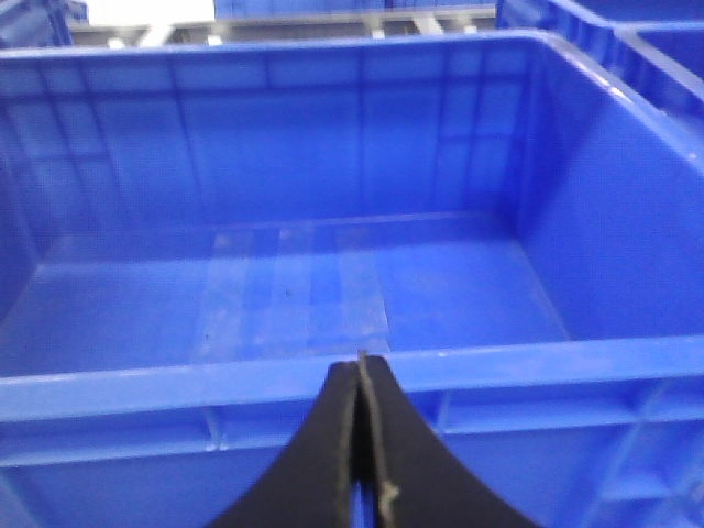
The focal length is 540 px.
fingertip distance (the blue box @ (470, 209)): 14.4 inches
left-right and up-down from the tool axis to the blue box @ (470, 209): right by 4.0 inches / down by 2.2 inches
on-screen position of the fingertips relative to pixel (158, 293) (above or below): below
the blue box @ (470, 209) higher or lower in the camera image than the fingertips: higher
